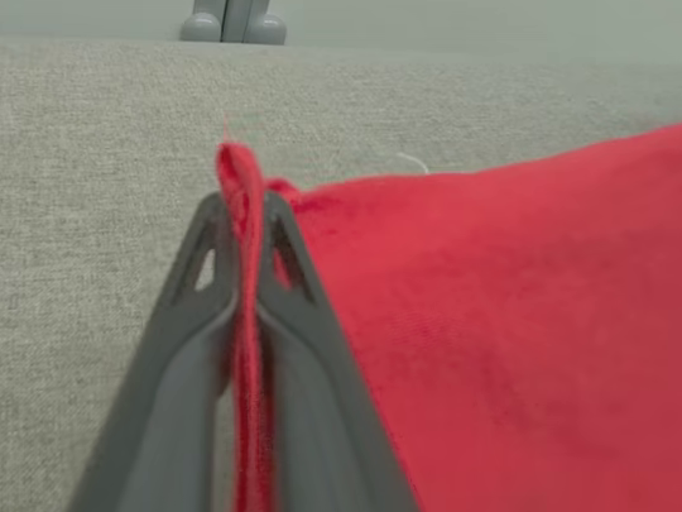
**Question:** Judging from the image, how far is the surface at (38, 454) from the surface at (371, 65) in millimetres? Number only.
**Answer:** 241

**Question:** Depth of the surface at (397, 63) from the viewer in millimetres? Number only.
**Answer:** 320

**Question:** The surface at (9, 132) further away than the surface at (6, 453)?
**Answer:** Yes.

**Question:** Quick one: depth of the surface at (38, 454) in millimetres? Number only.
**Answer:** 131

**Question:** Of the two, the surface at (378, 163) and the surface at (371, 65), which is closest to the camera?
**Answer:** surface at (378, 163)

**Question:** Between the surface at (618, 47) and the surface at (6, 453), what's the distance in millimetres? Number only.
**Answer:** 844

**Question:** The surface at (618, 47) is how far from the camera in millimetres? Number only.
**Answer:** 803

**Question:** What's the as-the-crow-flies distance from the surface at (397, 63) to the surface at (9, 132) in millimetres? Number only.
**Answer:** 198

